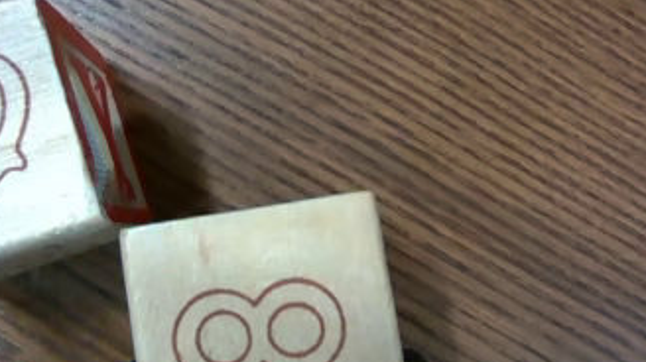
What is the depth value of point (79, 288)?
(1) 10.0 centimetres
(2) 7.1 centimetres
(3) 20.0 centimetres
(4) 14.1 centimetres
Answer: 1
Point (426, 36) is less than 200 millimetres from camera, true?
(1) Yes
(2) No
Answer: 1
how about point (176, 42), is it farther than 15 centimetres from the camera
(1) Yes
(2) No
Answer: 2
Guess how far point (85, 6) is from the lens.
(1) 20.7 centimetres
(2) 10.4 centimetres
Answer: 2
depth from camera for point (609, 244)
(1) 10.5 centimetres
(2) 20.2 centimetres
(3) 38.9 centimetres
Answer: 1
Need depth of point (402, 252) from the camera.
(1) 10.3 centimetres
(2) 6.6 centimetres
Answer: 1
